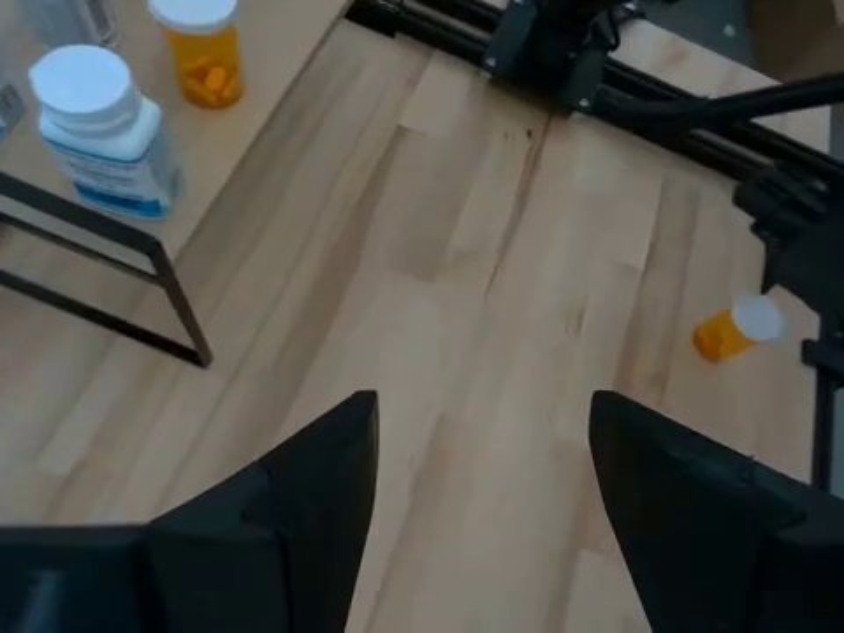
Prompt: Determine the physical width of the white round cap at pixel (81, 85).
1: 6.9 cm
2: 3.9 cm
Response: 2

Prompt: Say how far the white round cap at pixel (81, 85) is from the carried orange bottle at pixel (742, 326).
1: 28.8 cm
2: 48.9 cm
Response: 2

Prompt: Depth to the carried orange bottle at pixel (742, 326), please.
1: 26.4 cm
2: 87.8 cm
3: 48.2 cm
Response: 3

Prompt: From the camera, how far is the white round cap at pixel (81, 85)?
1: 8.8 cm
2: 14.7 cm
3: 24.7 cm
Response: 3

